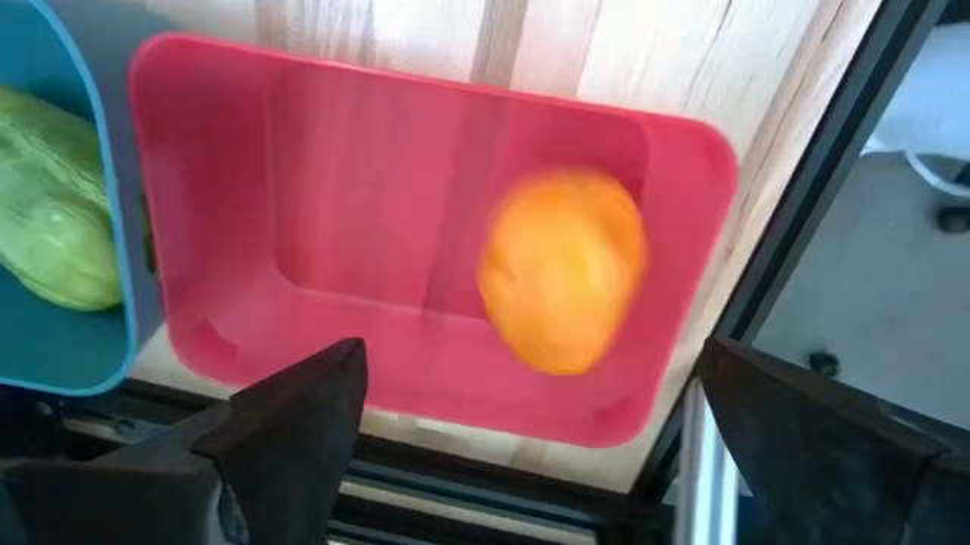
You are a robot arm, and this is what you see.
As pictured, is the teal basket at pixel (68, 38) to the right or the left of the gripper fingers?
left
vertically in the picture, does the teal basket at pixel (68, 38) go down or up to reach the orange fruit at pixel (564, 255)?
down
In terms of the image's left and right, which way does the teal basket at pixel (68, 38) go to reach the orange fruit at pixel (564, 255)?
right
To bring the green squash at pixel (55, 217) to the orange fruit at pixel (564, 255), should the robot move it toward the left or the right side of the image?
right
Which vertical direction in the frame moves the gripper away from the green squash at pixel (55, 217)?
down
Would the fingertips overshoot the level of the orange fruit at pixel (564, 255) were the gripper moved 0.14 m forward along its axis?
yes
